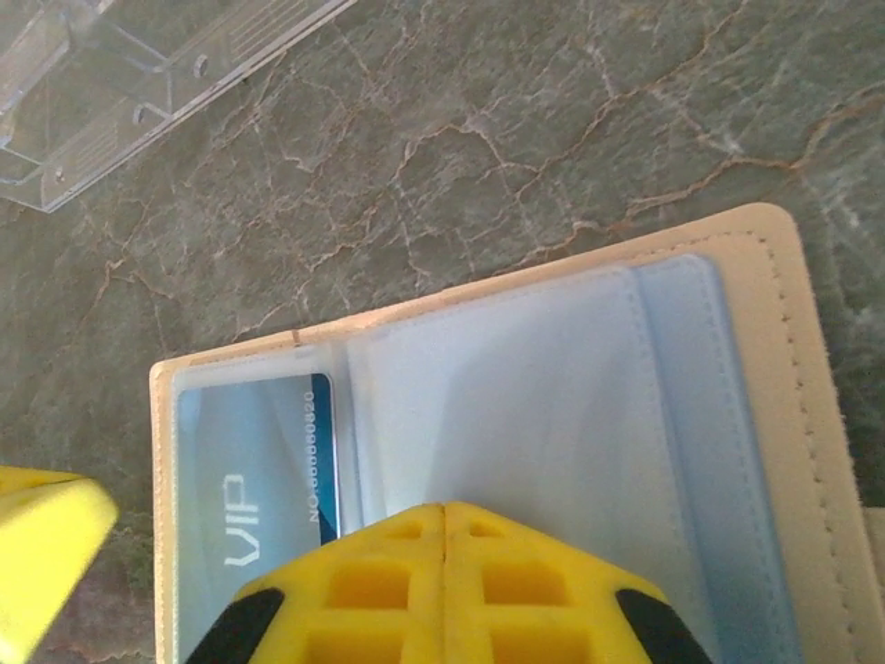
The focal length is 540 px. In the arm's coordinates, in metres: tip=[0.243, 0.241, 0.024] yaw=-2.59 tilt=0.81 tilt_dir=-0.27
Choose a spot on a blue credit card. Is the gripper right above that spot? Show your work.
Blue credit card: pixel (255, 483)
Spot straight below the gripper: (481, 519)
Error right in the picture ~ -0.054 m
Error up in the picture ~ 0.002 m
Picture right, in the arm's axes = (cos(yaw), sin(yaw)) = (cos(-2.59), sin(-2.59)) = (-0.852, -0.524)
Picture up, in the arm's axes = (-sin(yaw), cos(yaw)) = (0.524, -0.852)
Move = error right * picture right + error up * picture up = -0.054 * (-0.852, -0.524) + 0.002 * (0.524, -0.852) = (0.047, 0.027) m
Target = tip + move = (0.243, 0.241) + (0.047, 0.027) = (0.290, 0.268) m
Length of the move = sqrt(0.047**2 + 0.027**2) = 0.054 m
Lined up (within 0.02 m)? 0.054 >= 0.02, so no
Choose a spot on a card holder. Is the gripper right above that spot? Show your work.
Card holder: pixel (775, 415)
Spot straight below the gripper: (481, 519)
Error right in the picture ~ 0.049 m
Error up in the picture ~ 0.021 m
Picture right, in the arm's axes = (cos(yaw), sin(yaw)) = (cos(-2.59), sin(-2.59)) = (-0.852, -0.524)
Picture up, in the arm's axes = (-sin(yaw), cos(yaw)) = (0.524, -0.852)
Move = error right * picture right + error up * picture up = 0.049 * (-0.852, -0.524) + 0.021 * (0.524, -0.852) = (-0.031, -0.044) m
Target = tip + move = (0.243, 0.241) + (-0.031, -0.044) = (0.212, 0.197) m
Length of the move = sqrt((-0.031)**2 + (-0.044)**2) = 0.054 m
Lined up (within 0.02 m)? 0.054 >= 0.02, so no
